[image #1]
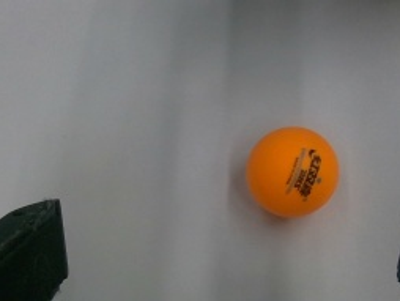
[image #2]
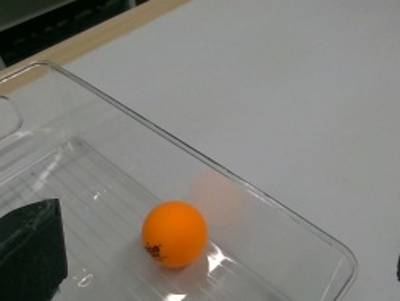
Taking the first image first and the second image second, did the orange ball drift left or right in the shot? left
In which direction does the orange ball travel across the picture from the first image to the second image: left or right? left
